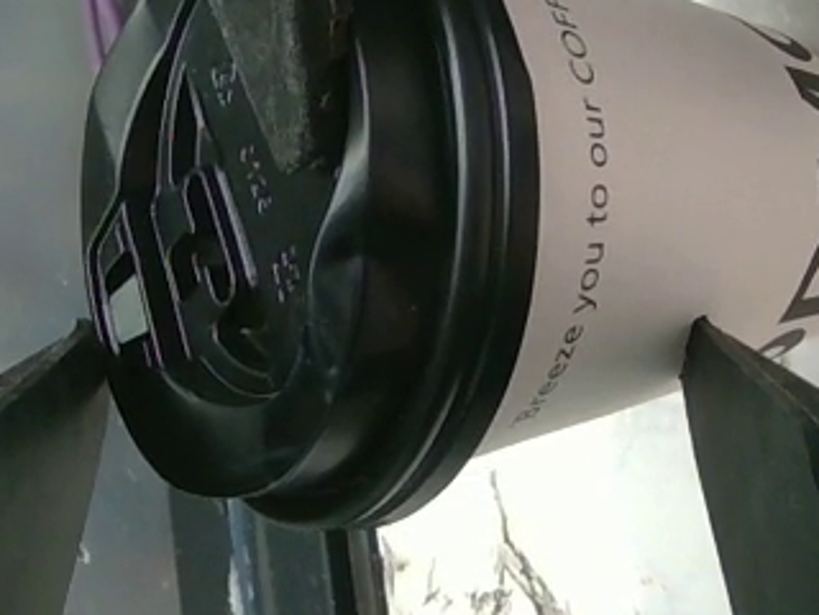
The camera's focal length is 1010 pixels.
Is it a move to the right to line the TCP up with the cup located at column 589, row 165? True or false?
true
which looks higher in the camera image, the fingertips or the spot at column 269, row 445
the fingertips
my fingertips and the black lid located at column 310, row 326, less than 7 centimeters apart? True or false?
true
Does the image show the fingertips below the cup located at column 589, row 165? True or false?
true
